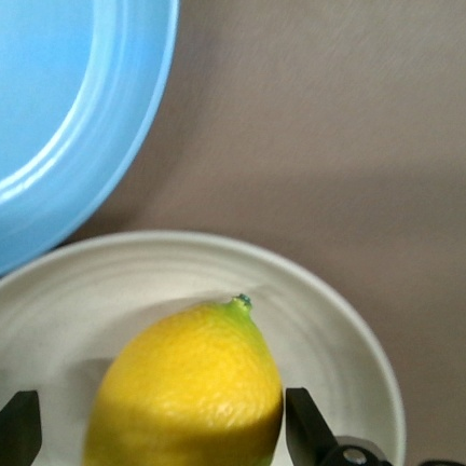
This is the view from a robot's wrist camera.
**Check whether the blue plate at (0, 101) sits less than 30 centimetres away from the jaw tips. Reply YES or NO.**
YES

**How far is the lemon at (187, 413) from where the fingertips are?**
~4.0 centimetres

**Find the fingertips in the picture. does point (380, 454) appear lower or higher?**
lower

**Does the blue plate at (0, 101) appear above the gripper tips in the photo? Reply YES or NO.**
YES

